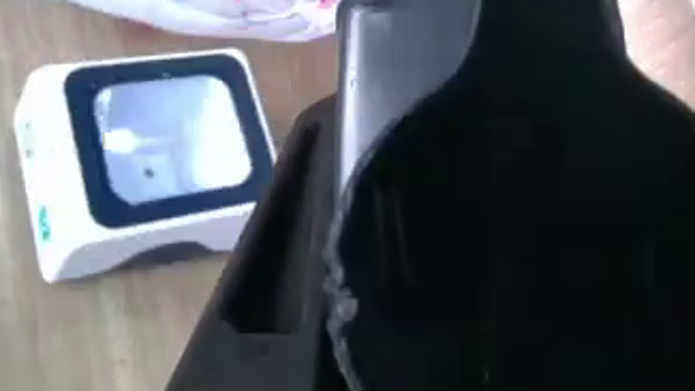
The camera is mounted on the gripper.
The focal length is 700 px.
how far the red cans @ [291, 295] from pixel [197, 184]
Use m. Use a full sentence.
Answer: I can't spot any red cans.
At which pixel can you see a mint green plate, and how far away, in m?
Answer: I can't tell, because I don't see any mint green plate.
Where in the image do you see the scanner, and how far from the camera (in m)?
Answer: [148, 159], 0.342 m
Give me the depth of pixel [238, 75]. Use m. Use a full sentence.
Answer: Along the camera's viewing axis, pixel [238, 75] is 0.373 m out.
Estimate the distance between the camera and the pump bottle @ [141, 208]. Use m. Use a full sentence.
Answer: I can't spot any pump bottle.
